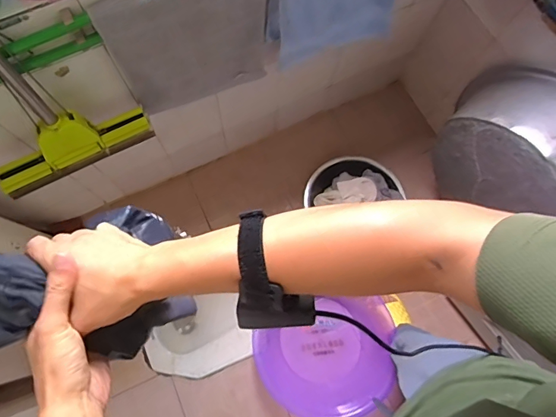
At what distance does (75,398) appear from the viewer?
335 mm

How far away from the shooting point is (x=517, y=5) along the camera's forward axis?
1011mm

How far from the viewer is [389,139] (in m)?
1.810

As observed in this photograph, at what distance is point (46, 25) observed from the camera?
621 millimetres

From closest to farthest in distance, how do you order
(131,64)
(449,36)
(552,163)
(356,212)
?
(356,212)
(131,64)
(552,163)
(449,36)

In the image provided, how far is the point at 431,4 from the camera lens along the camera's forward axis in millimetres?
1285

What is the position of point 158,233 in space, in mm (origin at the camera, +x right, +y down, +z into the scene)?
(-141, 29, 479)

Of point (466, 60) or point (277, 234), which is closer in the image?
point (277, 234)

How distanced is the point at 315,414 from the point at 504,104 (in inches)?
39.70

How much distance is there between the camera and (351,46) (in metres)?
1.196

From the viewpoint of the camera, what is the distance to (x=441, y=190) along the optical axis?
54.62 inches

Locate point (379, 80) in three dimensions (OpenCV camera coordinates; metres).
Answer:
(0.410, -0.526, 1.695)

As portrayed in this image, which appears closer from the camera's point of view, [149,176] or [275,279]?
[275,279]

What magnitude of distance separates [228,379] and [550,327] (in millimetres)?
1257

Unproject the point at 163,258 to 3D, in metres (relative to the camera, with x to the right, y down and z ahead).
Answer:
(-0.096, 0.041, 0.343)

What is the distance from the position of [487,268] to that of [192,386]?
1.295 m

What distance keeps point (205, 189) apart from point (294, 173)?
330 millimetres

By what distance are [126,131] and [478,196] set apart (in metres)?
0.966

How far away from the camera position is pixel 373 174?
1.466 m

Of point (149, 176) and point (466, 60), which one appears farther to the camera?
point (149, 176)

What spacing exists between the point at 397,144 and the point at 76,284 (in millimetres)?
1634

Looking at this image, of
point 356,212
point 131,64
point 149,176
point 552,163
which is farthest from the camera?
point 149,176

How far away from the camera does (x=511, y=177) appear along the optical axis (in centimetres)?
107.1
